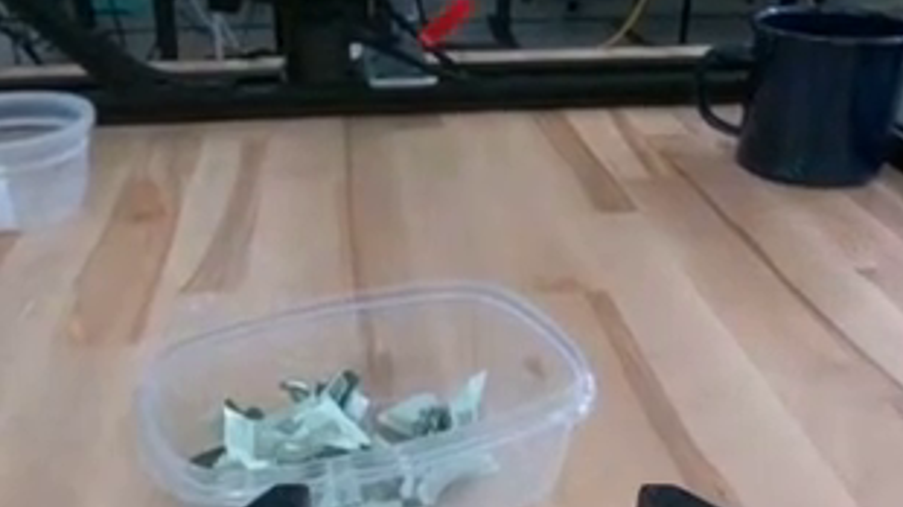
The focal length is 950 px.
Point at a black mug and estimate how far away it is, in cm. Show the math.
Location: (828, 68)
Endpoints: (780, 182), (819, 8)
Span in pixels = √((819 - 780)² + (182 - 8)²) = 178 px
Real span ≈ 11.2 cm
Distance from the camera = focal length · real span / span in pixels = 950 · 11.2 / 178 = 59.8 cm
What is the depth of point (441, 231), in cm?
52.6
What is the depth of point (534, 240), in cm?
51.4
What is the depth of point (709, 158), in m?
0.620
